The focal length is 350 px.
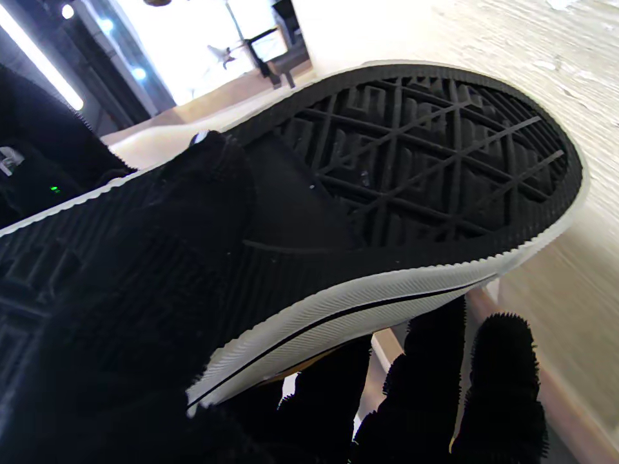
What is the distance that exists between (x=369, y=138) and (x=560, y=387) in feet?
1.304

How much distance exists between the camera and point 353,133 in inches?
4.26

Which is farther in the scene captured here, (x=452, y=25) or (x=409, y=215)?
(x=452, y=25)

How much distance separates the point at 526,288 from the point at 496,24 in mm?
240

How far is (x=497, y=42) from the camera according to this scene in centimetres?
25.3

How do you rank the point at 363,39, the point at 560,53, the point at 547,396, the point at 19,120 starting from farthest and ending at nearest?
the point at 363,39, the point at 547,396, the point at 560,53, the point at 19,120

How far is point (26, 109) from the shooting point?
0.433 ft

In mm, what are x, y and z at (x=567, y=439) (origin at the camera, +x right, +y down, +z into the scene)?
(259, 208, 353)

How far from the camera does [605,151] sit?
0.208 metres

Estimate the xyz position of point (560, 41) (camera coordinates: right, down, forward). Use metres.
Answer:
(0.140, -0.106, 0.205)

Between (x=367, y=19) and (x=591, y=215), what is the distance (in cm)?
33.6

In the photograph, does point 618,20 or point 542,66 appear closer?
point 618,20

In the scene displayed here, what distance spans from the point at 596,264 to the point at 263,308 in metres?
0.271

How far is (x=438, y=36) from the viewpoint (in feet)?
1.045

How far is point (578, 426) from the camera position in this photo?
35.0 centimetres

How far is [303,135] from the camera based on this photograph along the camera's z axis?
106 millimetres

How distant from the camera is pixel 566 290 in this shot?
0.969ft

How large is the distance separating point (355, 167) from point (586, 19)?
0.574 feet

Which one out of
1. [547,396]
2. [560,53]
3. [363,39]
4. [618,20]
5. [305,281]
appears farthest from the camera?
[363,39]

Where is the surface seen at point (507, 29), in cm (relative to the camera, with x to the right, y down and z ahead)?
(12.8, -13.2, 23.9)

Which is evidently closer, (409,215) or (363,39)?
(409,215)

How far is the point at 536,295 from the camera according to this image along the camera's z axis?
1.126ft

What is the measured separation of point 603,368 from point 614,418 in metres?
0.052
